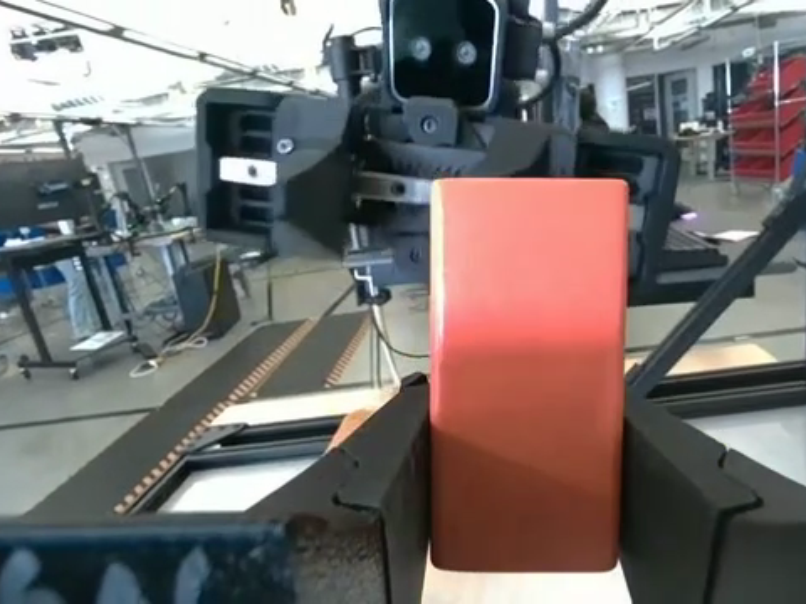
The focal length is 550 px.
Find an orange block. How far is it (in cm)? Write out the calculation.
Location: (526, 232)
Opposite edges: (528, 180), (528, 571)
Size in pixels = 571 - 180 = 391 px
Real size: about 6.0 cm
Distance = focal length * real size / size in pixels = 550 * 6.0 / 391 = 8.4 cm
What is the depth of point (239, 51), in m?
4.39
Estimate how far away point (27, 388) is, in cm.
348.3
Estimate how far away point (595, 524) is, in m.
0.08
